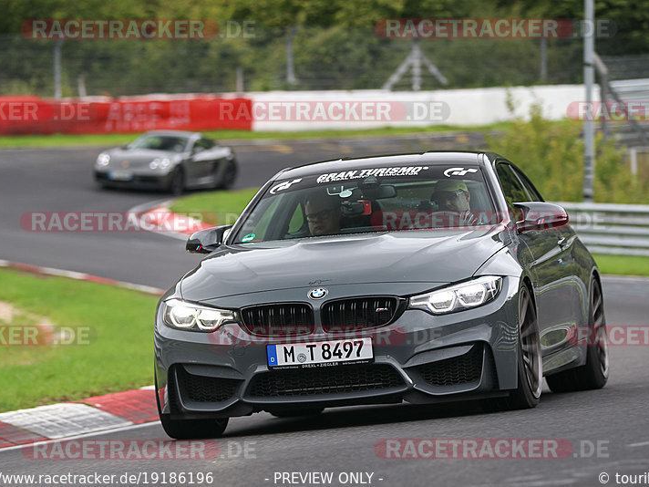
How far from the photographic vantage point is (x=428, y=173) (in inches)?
647

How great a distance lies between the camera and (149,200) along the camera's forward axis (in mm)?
58811

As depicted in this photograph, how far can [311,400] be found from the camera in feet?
44.8

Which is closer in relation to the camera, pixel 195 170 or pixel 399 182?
pixel 399 182

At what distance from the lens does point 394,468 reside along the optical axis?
451 inches

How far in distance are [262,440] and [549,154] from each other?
38.7 meters

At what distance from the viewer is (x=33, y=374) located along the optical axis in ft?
76.5

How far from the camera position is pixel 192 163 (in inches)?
2435

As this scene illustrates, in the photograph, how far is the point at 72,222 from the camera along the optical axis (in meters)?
51.9

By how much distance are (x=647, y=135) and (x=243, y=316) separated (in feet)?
163

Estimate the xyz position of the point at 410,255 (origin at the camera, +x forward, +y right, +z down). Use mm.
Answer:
(14070, 454, 65)

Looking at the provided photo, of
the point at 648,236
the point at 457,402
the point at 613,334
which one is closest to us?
the point at 457,402

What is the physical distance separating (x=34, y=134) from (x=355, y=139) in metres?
9.56

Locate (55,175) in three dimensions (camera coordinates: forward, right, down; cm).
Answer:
(6412, -648, -163)

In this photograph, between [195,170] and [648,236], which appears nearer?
[648,236]

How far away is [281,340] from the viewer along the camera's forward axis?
13.6m

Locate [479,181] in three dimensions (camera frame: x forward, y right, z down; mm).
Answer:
(16313, 951, -382)

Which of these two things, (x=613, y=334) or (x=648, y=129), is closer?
(x=613, y=334)

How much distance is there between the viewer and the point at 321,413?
57.3ft

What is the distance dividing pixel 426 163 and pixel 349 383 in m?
3.40

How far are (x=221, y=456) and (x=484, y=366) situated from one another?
1437 millimetres

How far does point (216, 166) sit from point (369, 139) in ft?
52.5

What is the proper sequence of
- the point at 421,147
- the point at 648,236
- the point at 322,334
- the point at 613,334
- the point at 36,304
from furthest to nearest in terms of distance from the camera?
the point at 421,147
the point at 648,236
the point at 36,304
the point at 613,334
the point at 322,334
